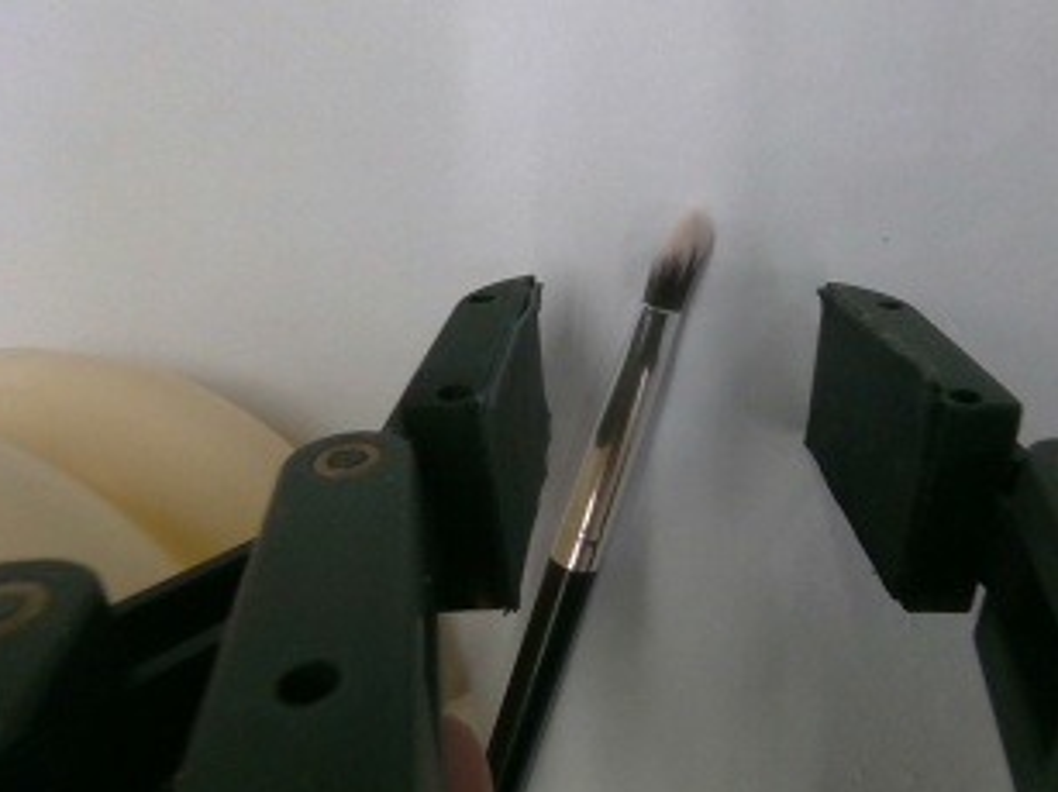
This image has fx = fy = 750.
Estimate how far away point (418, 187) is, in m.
0.110
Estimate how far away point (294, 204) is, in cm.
11.2
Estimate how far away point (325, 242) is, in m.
0.113
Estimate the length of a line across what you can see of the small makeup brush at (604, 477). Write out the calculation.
Actual size ≈ 9.7 cm
Edge pixels: (497, 784), (696, 215)
Size in pixels = √((696 - 497)² + (784 - 215)²) = 603 px
